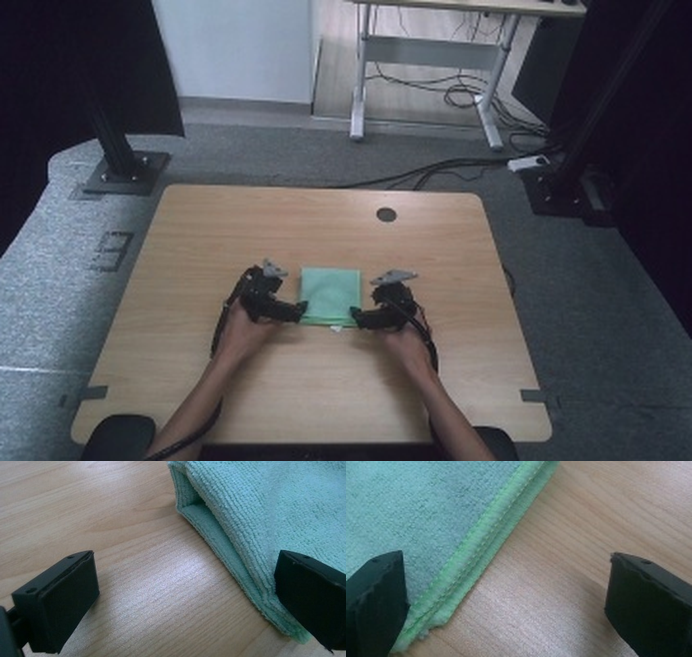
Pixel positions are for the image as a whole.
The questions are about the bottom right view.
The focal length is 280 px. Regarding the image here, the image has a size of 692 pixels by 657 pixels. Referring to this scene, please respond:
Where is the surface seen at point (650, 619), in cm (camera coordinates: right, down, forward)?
(3.4, 1.6, 7.7)

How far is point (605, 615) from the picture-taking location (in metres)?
0.111

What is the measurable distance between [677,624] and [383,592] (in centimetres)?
7.3

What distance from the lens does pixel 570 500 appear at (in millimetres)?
134

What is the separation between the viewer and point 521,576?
0.115 m

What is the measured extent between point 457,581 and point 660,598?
0.198ft

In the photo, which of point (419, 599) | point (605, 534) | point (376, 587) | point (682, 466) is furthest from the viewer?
point (682, 466)

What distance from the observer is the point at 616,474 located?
14.4 centimetres

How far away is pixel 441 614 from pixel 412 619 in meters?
0.013

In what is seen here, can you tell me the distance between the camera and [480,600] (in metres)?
0.108

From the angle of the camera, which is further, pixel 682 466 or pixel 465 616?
pixel 682 466

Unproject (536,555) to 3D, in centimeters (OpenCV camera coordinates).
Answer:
(0.7, -0.1, 11.9)

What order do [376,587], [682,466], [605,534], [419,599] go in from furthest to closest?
[682,466]
[605,534]
[419,599]
[376,587]

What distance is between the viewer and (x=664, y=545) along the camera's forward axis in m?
0.127

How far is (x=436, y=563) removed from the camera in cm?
9.2

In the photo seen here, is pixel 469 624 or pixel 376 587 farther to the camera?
pixel 469 624

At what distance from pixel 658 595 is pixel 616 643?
3.9 centimetres

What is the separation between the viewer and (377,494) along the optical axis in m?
0.100

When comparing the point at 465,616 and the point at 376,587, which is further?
the point at 465,616

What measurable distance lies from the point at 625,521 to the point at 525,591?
0.057m

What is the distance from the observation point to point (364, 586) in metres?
0.065

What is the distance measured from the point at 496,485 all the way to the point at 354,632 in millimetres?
66

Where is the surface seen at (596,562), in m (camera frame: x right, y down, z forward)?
(0.032, 0.001, 0.121)
